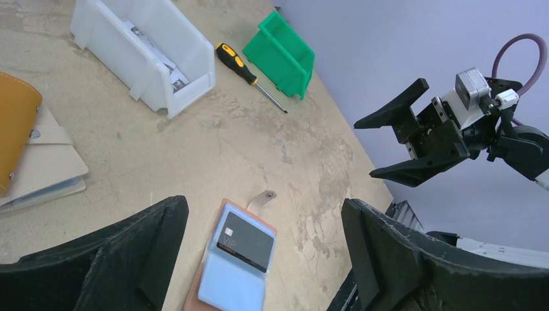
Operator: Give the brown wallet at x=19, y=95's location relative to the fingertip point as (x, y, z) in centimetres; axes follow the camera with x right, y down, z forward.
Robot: (-22.8, -8.0, 10.3)
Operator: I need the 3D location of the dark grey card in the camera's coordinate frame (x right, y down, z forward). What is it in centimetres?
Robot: (-4.6, 11.7, 38.5)
